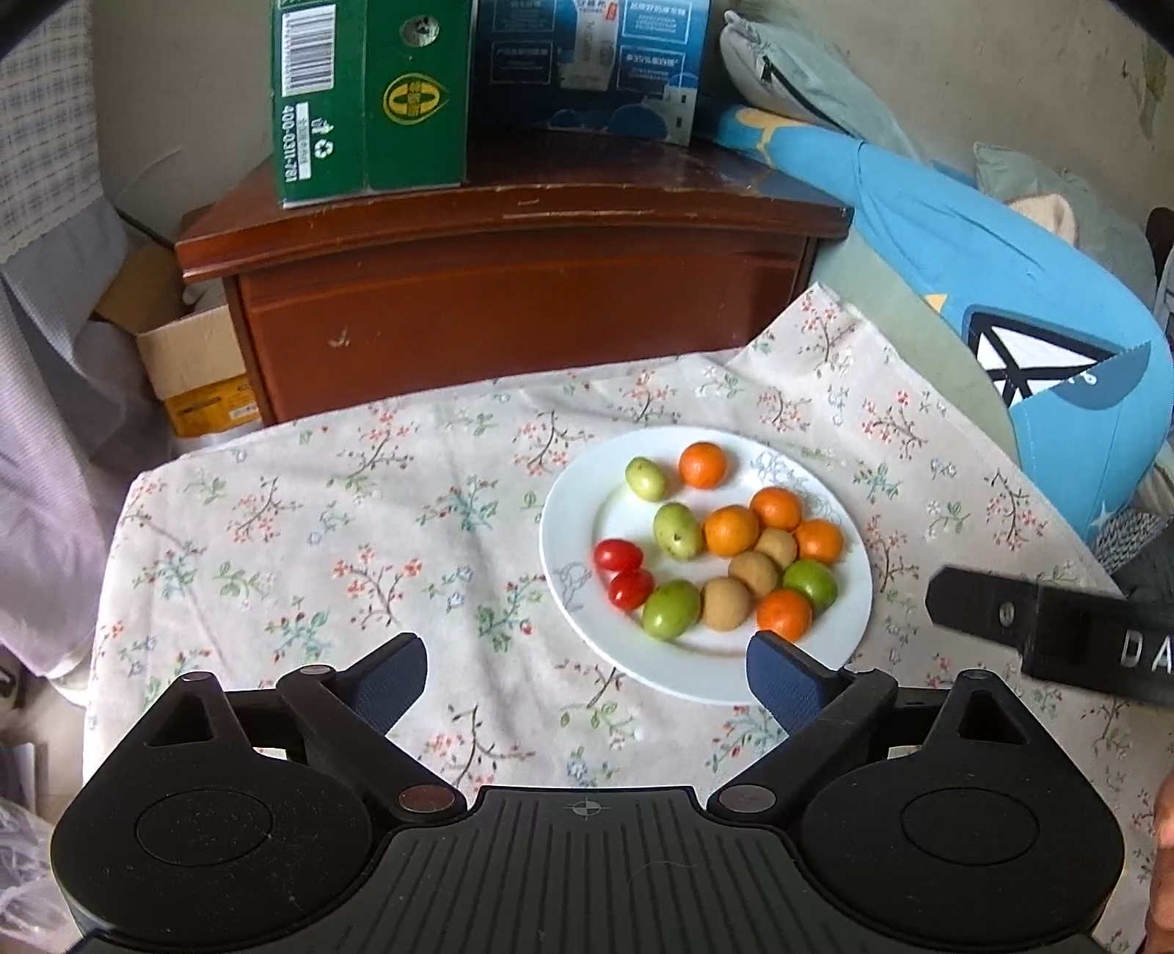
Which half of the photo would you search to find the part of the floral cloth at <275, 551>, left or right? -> Left.
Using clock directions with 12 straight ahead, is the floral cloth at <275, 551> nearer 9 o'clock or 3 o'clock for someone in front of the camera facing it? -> 3 o'clock.
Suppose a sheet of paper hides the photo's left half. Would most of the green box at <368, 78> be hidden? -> Yes.
